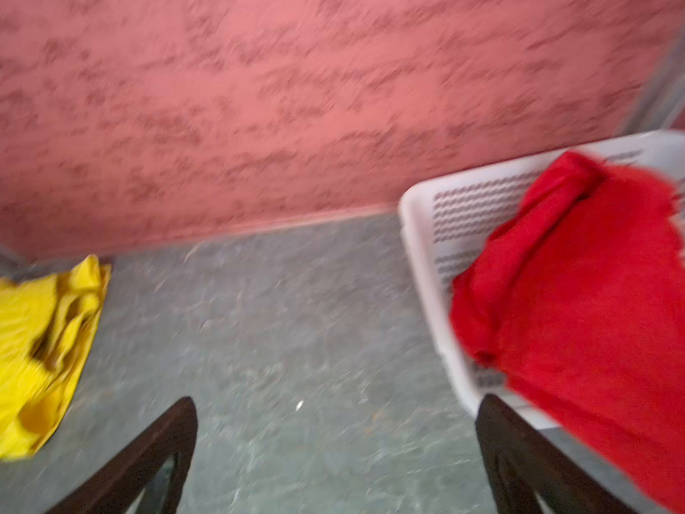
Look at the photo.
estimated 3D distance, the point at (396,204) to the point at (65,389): 23.1 inches
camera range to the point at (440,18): 12.4 inches
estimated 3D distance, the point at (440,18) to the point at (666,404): 14.6 inches
